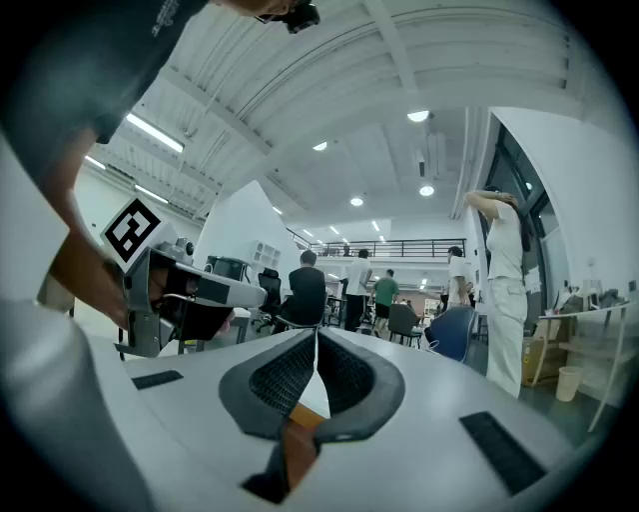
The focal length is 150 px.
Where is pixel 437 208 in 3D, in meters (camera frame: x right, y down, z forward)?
(5.072, -1.789, 5.200)

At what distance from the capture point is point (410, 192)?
5.415 metres

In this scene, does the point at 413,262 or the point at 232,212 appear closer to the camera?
the point at 232,212

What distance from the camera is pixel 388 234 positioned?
6547 millimetres

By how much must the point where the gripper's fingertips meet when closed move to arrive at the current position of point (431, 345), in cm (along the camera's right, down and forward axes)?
(91.7, 70.0, 79.7)

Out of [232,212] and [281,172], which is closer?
[232,212]

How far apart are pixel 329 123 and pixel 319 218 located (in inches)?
265.71

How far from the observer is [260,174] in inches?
86.16

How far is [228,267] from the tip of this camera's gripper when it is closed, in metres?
2.783

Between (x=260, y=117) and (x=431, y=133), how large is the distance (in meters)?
4.429

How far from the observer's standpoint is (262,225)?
430.9 cm

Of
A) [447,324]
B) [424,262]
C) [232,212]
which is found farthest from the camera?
[424,262]

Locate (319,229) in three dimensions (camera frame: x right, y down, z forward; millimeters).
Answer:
(81, -1179, 8156)

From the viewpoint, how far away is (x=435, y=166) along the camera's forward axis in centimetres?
374.5

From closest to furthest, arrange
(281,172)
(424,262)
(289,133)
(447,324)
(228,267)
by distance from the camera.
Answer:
(447,324), (289,133), (228,267), (424,262), (281,172)

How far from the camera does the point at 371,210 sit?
21.741ft

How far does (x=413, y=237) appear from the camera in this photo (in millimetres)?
5715

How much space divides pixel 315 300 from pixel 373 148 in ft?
16.399

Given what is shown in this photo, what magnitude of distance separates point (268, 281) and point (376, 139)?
16.292 feet

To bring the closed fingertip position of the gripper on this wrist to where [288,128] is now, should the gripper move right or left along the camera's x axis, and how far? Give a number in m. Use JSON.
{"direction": "left", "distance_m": 0.359}

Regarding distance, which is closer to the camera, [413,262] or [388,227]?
[413,262]

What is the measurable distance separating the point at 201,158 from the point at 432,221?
7.805m

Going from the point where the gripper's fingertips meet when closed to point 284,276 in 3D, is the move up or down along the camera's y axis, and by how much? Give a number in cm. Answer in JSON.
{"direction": "down", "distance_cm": 80.7}

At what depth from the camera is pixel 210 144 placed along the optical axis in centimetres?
182.2

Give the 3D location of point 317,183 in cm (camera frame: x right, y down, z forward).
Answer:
(-2.2, -296.9, 626.7)

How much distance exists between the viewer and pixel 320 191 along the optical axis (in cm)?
669.7

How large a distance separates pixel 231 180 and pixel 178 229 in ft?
11.220
